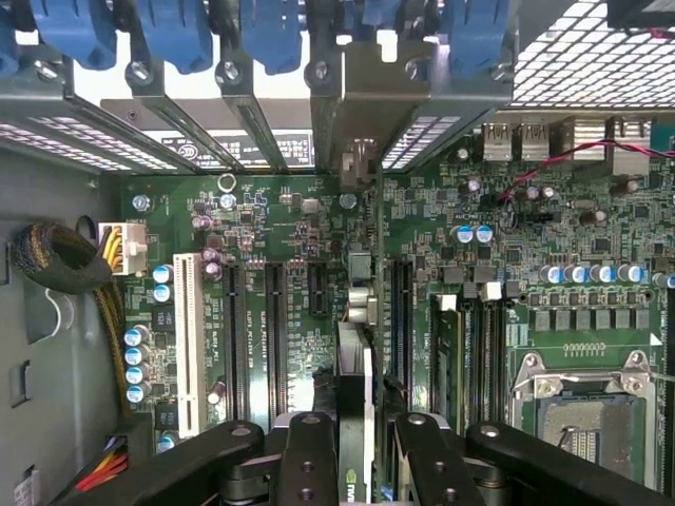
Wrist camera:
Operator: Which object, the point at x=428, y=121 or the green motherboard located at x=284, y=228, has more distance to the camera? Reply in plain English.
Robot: Of the pair the point at x=428, y=121 and the green motherboard located at x=284, y=228, the one farther out is the green motherboard located at x=284, y=228.
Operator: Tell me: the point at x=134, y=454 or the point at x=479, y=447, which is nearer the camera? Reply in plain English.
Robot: When the point at x=134, y=454 and the point at x=479, y=447 are compared by distance to the camera, the closer is the point at x=479, y=447.
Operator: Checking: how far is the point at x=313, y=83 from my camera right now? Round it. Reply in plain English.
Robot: Looking through the camera, the point at x=313, y=83 is about 0.10 m away.
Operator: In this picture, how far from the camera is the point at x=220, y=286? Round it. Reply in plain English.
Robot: The point at x=220, y=286 has a depth from the camera of 0.20 m.
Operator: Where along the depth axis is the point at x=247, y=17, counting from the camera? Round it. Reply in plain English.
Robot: From the viewpoint of this photo, the point at x=247, y=17 is 0.08 m away.
